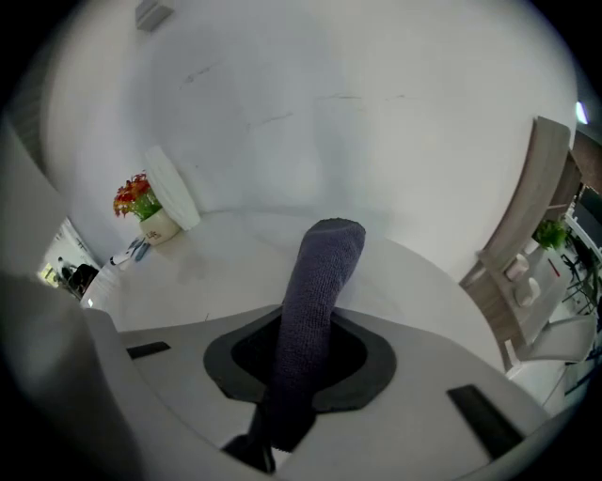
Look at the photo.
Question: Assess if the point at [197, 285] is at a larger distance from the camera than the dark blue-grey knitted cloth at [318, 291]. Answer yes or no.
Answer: Yes

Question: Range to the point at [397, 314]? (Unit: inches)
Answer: 4.3 in

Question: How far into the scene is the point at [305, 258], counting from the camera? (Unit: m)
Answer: 0.103 m

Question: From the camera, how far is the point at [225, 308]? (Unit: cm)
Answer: 14.4 cm

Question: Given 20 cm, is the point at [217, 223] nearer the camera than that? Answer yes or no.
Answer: No

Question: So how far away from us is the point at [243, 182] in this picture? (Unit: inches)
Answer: 11.7 in

